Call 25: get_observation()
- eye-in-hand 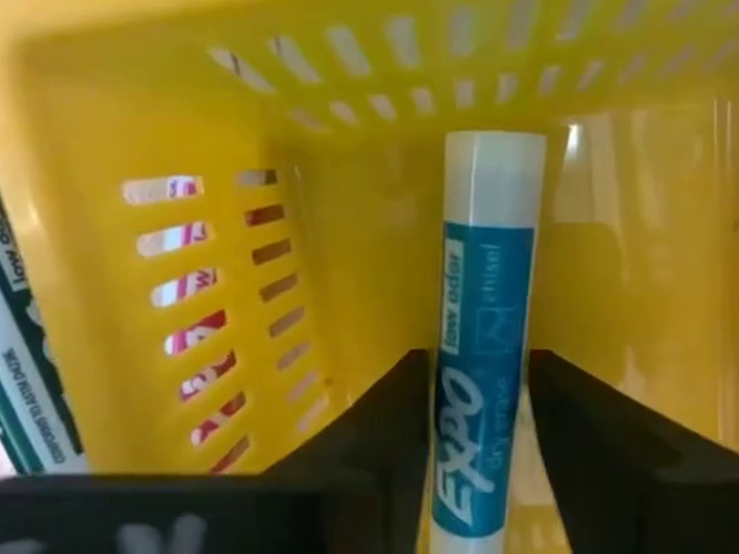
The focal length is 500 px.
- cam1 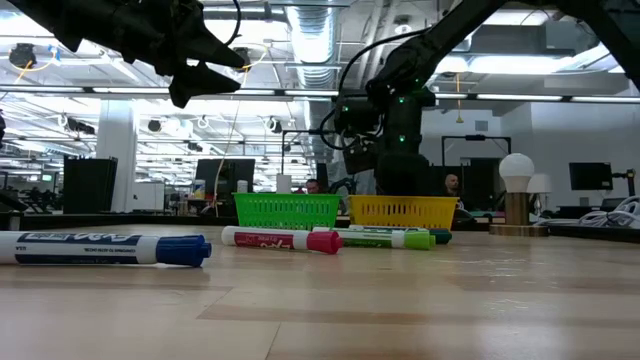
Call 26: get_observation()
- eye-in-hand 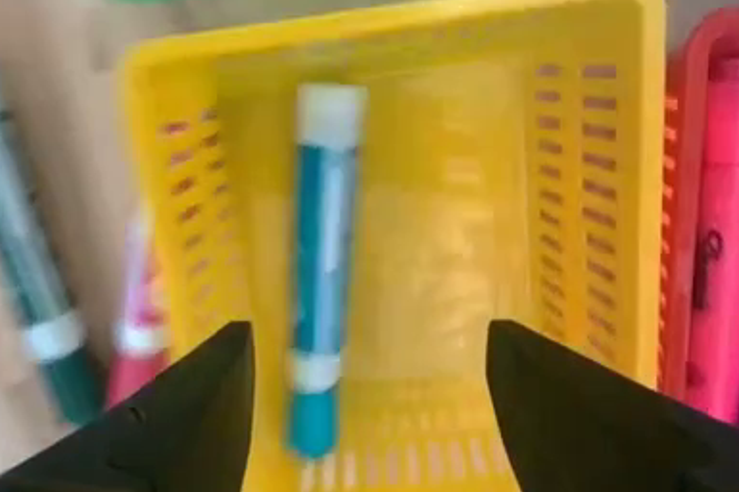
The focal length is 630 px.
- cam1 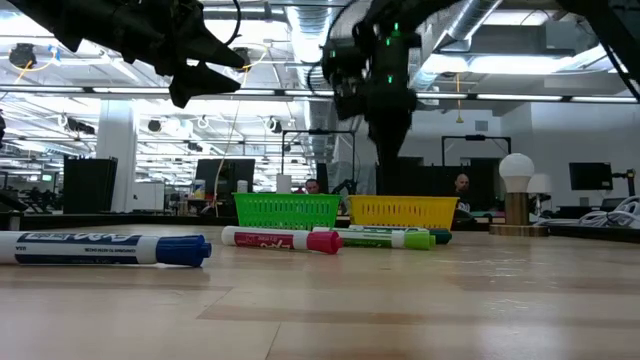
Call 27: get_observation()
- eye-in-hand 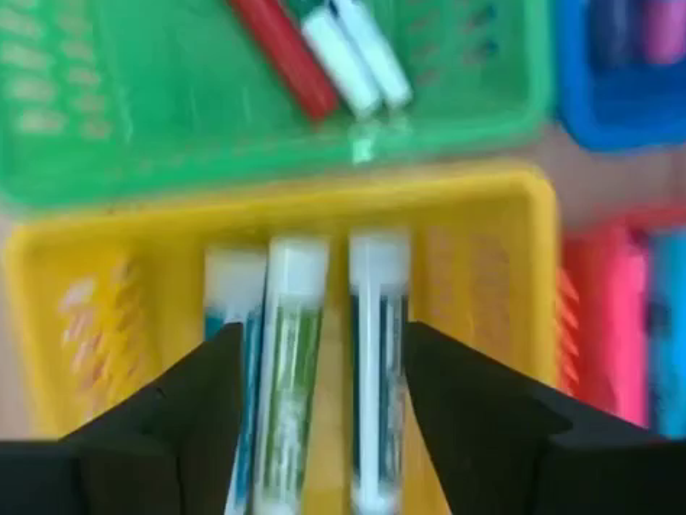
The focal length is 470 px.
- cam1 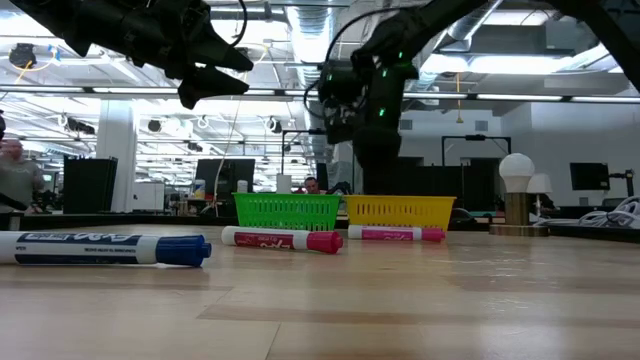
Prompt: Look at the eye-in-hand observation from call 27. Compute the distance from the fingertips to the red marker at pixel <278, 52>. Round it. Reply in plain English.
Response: Distance from the claw tips to the red marker at pixel <278, 52> is estimated at 3 inches.

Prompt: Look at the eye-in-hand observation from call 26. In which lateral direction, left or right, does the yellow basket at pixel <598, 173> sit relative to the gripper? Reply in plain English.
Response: To bring the tool in line with the yellow basket at pixel <598, 173>, nudge it right.

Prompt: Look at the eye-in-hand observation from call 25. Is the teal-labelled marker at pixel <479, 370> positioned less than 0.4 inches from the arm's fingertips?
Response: no

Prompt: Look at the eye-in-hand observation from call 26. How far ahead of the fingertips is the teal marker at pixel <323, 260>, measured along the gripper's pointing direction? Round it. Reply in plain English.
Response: The axial distance from the jaws to the teal marker at pixel <323, 260> is 3 inches.

